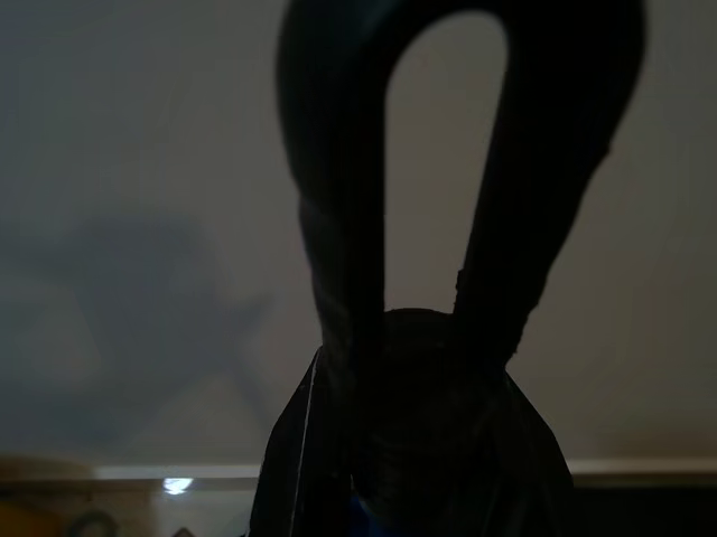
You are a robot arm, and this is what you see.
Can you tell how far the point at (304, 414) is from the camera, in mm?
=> 77 mm
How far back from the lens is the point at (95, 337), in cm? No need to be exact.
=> 29 cm
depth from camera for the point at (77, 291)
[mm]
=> 247 mm
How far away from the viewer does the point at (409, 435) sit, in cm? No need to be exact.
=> 7 cm
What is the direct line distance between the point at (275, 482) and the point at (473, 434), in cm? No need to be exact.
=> 3 cm
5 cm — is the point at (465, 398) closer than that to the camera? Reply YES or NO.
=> NO
